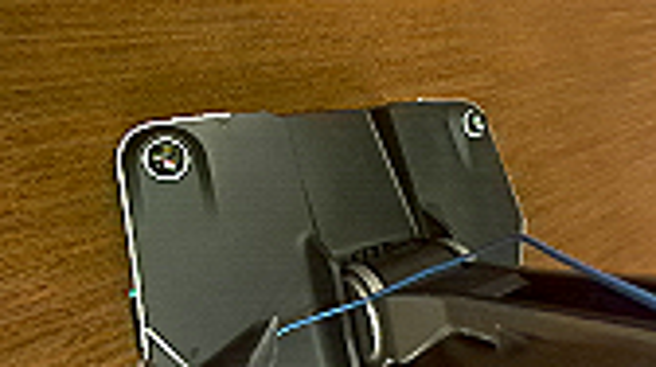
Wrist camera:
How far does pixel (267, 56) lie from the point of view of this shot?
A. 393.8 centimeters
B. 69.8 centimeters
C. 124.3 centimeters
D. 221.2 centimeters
B.
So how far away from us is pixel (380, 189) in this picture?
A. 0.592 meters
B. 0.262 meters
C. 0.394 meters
A.
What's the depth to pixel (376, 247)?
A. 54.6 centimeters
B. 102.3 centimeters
A.
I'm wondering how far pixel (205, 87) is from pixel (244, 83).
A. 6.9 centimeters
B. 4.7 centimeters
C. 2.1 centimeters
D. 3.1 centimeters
A.
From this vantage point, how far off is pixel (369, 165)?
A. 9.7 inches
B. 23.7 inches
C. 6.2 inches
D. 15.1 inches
B.
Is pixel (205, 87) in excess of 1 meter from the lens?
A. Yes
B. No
B.
